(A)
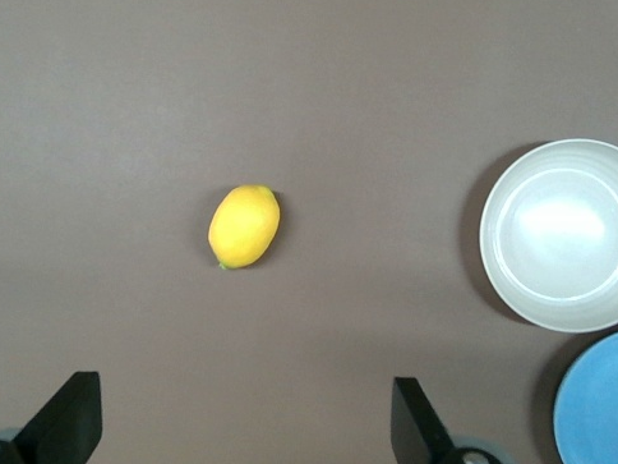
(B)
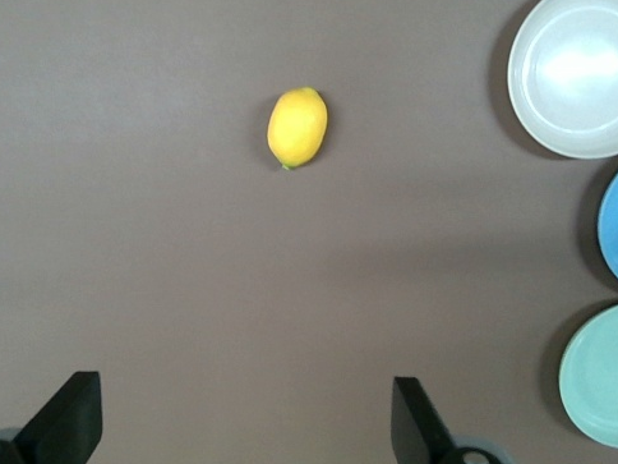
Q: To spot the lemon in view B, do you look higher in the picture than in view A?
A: Yes
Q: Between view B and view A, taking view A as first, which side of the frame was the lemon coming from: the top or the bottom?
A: The bottom
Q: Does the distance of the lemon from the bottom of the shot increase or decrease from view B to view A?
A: Decrease
